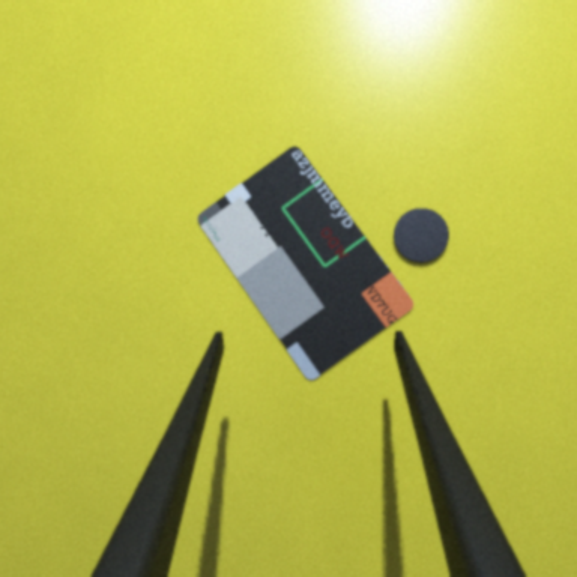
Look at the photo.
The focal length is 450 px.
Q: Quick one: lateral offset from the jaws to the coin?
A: 0.046 m to the right, more or less.
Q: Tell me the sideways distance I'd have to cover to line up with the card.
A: Should be 0.002 m to the left.
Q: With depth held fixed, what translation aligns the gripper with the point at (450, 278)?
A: Adjust 0.058 m to the right and 0.007 m up.
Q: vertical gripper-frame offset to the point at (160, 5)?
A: Just 0.104 m up.
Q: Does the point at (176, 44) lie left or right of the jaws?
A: Easy: left.
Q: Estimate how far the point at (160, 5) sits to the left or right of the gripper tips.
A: About 0.066 m to the left.
